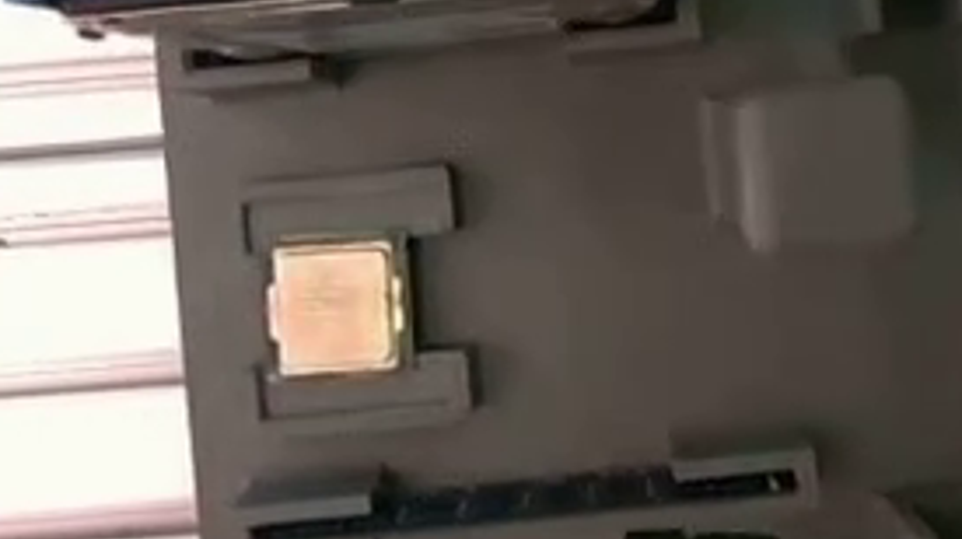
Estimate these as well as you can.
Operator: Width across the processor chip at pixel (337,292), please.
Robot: 3.4 cm
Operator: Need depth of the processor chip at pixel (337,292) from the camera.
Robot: 35.1 cm
